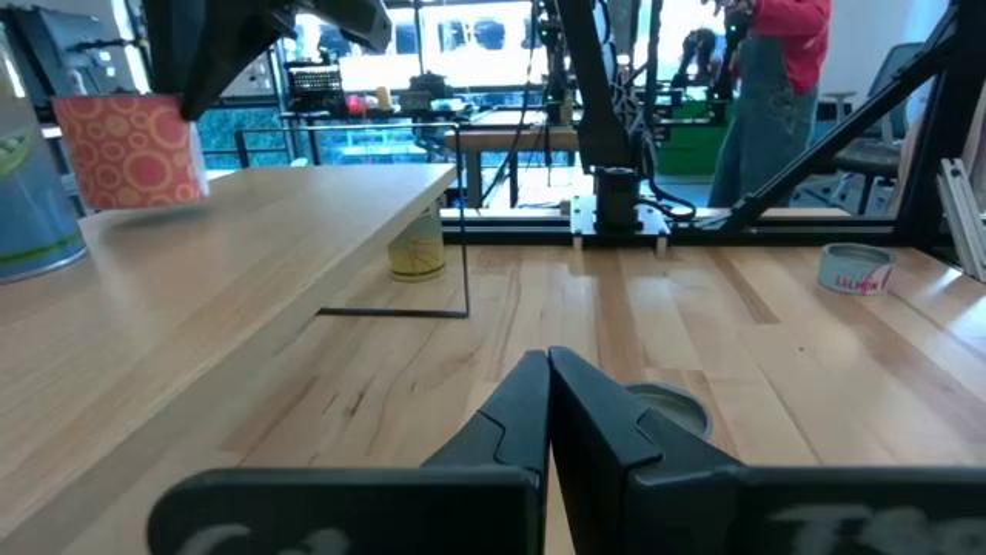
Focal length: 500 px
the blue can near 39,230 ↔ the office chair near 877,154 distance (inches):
96
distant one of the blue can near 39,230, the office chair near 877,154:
office chair
